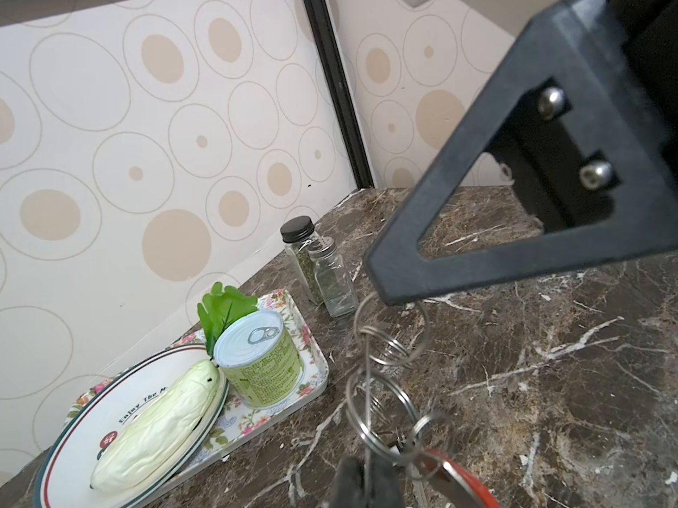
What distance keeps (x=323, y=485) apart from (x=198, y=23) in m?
0.615

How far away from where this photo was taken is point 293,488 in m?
0.296

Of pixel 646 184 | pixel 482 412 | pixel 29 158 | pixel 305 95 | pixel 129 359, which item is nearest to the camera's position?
pixel 646 184

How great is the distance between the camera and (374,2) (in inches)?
26.13

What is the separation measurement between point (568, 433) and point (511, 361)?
0.243 feet

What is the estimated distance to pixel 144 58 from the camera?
535 mm

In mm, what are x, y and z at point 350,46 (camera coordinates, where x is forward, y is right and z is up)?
(738, 25, 382)

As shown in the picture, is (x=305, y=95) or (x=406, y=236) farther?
(x=305, y=95)

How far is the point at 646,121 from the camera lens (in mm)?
85

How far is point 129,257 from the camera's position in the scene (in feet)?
1.777

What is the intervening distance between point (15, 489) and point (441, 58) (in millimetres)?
799

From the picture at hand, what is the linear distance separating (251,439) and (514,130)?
13.55 inches

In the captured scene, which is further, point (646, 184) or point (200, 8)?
point (200, 8)

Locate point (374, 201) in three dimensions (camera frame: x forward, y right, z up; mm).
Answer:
(727, 73, 97)

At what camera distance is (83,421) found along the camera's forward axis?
16.83 inches

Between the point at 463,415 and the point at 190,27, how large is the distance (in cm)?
61.7

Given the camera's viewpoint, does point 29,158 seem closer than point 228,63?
Yes

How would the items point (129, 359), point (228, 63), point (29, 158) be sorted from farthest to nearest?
point (228, 63) > point (129, 359) > point (29, 158)

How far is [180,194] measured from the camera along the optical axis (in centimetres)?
58.7

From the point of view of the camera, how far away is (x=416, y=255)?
0.334 feet

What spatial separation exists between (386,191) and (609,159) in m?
0.669

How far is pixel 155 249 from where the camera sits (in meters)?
0.566

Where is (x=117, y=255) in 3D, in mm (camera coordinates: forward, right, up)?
(530, -306, -3)
